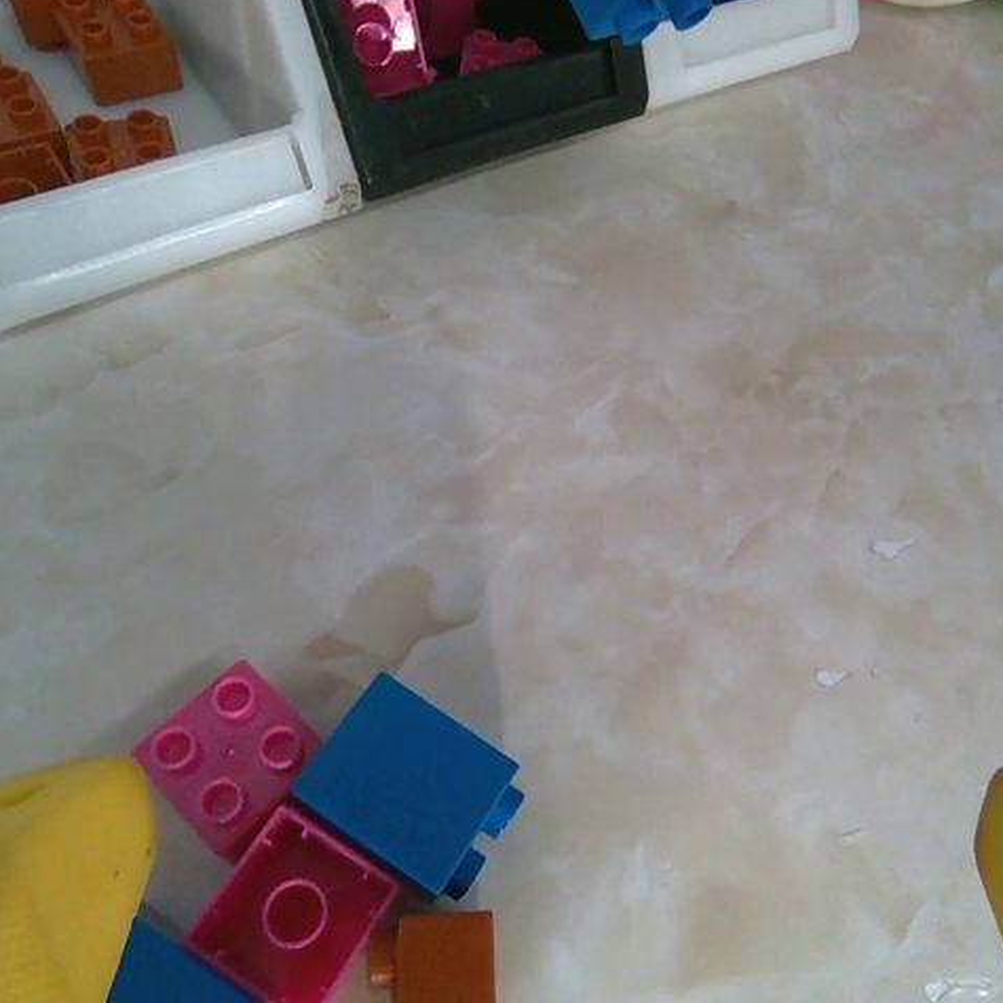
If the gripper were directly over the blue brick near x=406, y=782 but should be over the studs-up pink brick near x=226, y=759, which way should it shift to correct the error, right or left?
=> left
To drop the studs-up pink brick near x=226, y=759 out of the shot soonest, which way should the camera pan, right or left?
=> right
